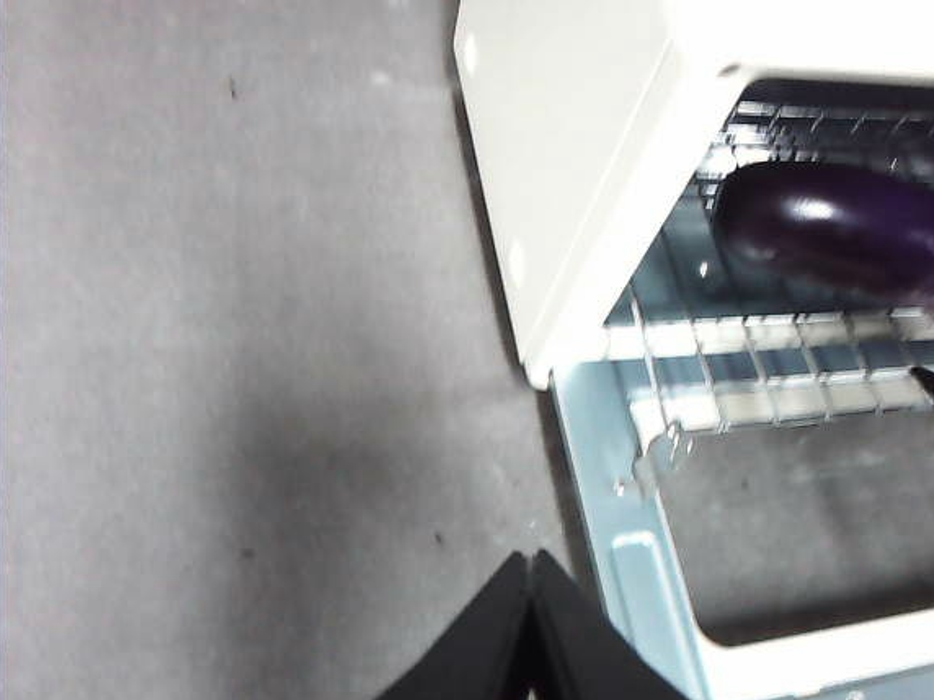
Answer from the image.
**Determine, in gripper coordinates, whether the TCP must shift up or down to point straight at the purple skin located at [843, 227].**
Up.

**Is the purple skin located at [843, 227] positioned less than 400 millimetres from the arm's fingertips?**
Yes.

